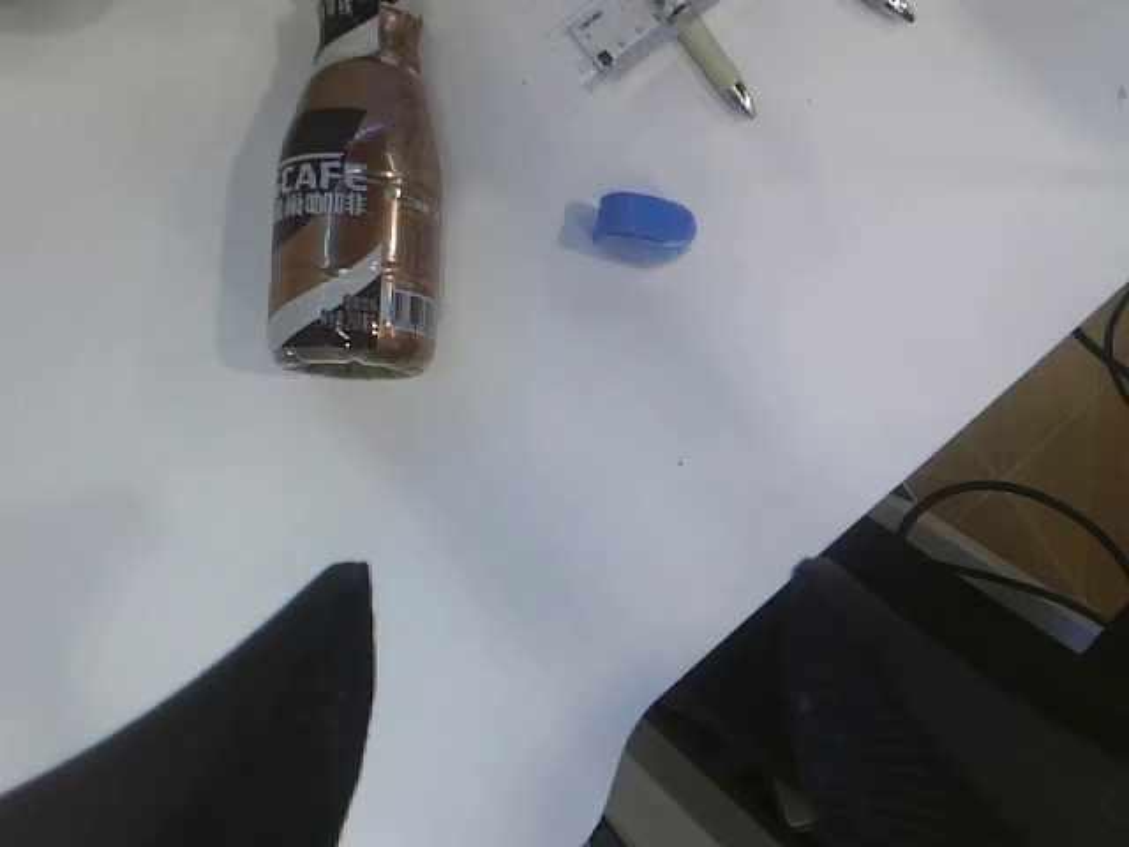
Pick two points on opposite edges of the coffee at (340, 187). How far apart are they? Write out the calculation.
Physical size: about 5.7 cm
Edge pixels: (275, 184), (441, 192)
Size in pixels = sqrt((441 - 275)^2 + (192 - 184)^2) = 166 px
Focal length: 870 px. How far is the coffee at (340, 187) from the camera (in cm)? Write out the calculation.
Depth = focal length * physical size / size in pixels = 870 * 5.7 / 166 = 29.9 cm
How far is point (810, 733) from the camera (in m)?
0.110
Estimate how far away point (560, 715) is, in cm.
35.2
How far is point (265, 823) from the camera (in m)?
0.081
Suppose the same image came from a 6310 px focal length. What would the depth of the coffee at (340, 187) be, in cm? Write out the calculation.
Depth = focal length * physical size / size in pixels = 6310 * 5.7 / 166 = 216.7 cm
